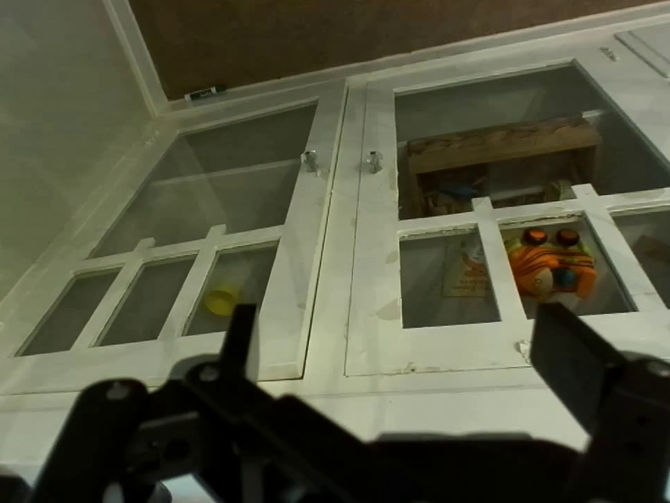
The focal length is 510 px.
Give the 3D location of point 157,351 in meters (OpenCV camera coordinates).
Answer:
(-0.211, 0.118, 0.595)

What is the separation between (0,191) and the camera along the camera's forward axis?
0.80m

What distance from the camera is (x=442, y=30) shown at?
4.038 feet

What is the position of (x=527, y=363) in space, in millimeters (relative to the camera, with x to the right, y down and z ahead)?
(183, 107, 504)

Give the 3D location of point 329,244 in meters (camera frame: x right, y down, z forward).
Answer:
(-0.009, -0.009, 0.725)

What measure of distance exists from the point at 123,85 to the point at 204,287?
0.76 m

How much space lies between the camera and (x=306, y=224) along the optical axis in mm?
741

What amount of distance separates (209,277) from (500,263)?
38.6 centimetres

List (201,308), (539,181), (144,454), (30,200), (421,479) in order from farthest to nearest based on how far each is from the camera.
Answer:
(539,181) > (30,200) > (201,308) > (144,454) > (421,479)

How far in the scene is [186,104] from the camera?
1.33m

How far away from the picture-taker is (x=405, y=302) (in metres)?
0.60

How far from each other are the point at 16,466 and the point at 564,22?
1324mm

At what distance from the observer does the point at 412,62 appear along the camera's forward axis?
123.6cm

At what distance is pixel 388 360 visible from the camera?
0.54m

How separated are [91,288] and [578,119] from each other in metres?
0.85

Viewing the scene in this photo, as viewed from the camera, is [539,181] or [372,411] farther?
[539,181]

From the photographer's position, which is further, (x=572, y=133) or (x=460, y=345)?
(x=572, y=133)

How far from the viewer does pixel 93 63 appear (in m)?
1.10

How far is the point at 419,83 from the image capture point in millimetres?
1157

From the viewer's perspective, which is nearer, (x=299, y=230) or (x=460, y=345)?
(x=460, y=345)

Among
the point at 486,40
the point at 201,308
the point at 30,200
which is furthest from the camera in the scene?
the point at 486,40

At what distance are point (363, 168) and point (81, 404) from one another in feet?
2.65

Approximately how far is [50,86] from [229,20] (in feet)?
1.53
